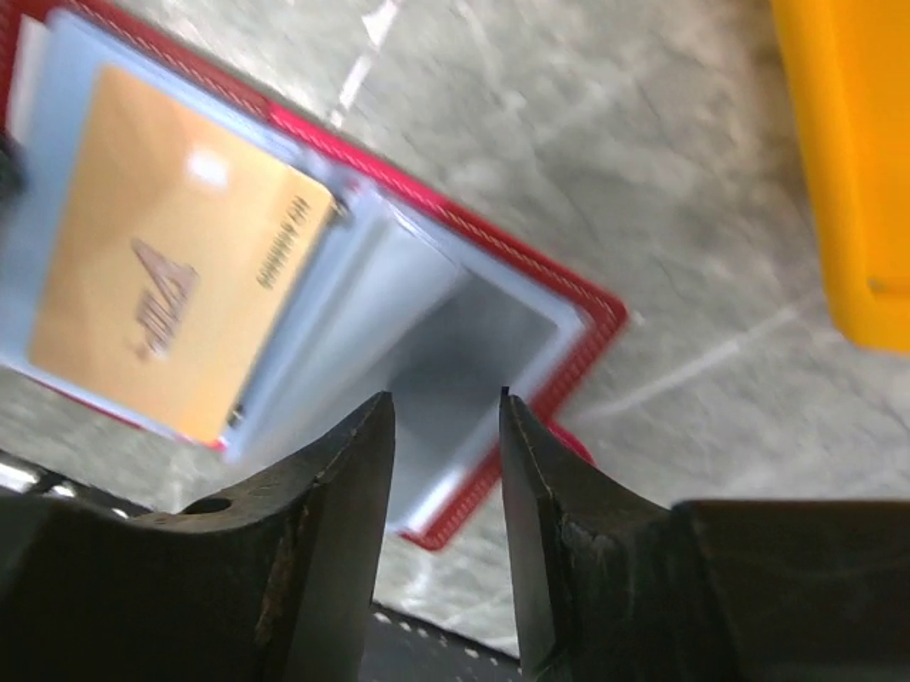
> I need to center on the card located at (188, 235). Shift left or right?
Left
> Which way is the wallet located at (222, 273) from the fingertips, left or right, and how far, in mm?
Left 54 millimetres
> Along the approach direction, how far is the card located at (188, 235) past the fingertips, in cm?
2.1 centimetres
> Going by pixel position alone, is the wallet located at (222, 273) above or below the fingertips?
Above
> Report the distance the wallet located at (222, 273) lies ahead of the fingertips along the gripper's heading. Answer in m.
0.017 metres
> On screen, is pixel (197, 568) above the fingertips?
No
